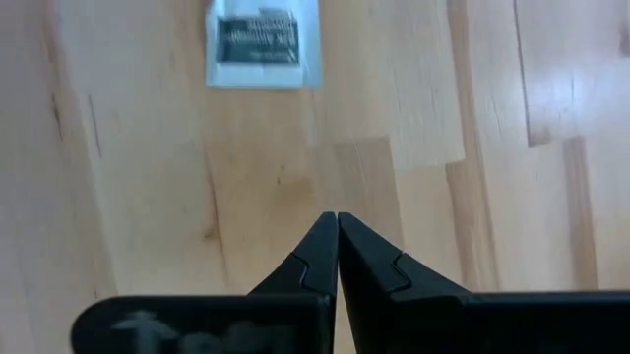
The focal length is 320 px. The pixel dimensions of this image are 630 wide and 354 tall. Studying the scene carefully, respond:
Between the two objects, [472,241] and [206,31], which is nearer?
[206,31]

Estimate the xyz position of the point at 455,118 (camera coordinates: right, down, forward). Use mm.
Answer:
(76, -31, 171)

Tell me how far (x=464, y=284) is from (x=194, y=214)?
0.483 ft

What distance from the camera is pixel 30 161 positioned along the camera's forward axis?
4.90 inches

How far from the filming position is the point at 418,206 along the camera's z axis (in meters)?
0.168

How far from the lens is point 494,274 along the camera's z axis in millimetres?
182

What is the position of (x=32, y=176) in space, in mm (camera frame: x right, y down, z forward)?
(-111, 0, 125)

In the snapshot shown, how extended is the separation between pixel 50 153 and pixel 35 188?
0.015 meters

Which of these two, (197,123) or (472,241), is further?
(472,241)

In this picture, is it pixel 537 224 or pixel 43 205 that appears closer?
pixel 43 205

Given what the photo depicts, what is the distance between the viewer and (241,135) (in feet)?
0.472

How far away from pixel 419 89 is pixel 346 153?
0.052 metres

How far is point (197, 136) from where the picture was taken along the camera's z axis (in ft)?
0.457

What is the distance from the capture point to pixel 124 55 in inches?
5.15

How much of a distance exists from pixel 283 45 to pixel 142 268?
4.58 inches

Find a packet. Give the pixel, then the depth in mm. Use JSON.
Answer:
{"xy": [262, 41], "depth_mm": 143}

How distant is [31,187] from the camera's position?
0.410 feet

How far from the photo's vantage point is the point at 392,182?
16.3 centimetres
